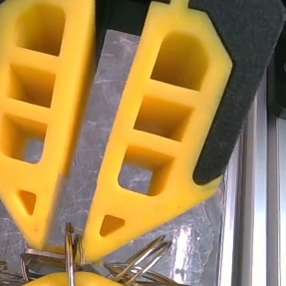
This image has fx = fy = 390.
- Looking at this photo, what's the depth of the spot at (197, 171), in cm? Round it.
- approx. 9 cm
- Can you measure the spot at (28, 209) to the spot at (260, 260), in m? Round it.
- approx. 0.21 m
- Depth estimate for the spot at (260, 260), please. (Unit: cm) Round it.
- approx. 26 cm
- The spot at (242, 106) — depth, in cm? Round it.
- approx. 9 cm
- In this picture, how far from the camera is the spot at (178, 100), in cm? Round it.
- approx. 8 cm
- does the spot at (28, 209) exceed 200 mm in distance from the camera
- no
